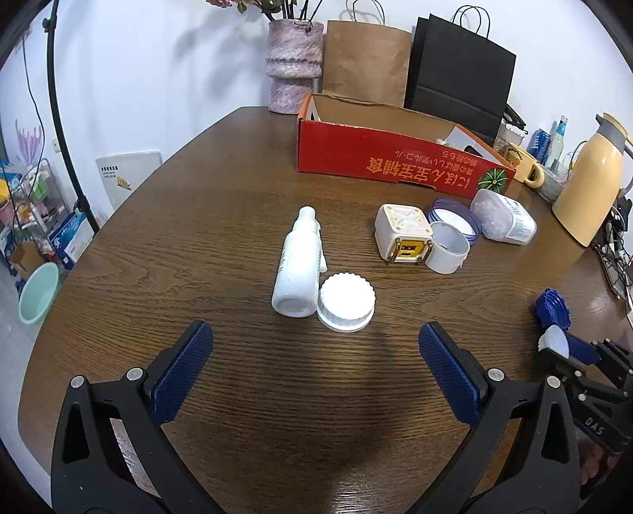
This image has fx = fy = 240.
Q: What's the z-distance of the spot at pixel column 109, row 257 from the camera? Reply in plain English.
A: The distance from the camera to the spot at pixel column 109, row 257 is 174 millimetres.
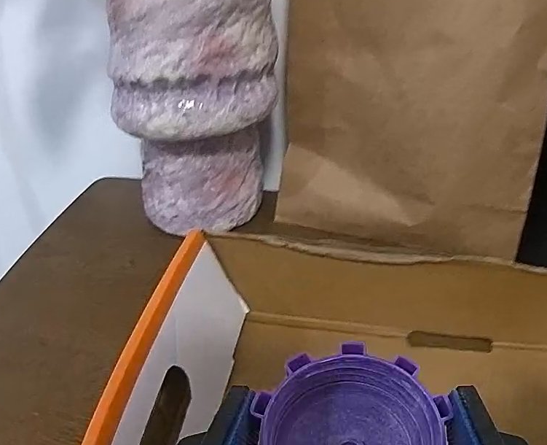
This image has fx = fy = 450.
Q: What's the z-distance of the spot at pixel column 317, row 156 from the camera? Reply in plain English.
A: The distance from the camera to the spot at pixel column 317, row 156 is 365 millimetres.
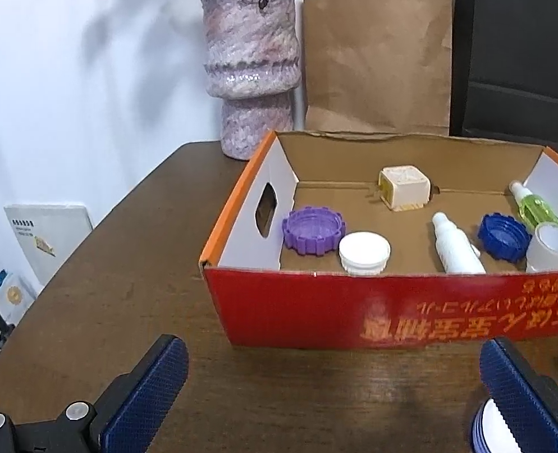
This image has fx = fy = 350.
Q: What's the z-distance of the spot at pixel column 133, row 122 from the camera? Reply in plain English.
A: The distance from the camera to the spot at pixel column 133, row 122 is 608 millimetres.
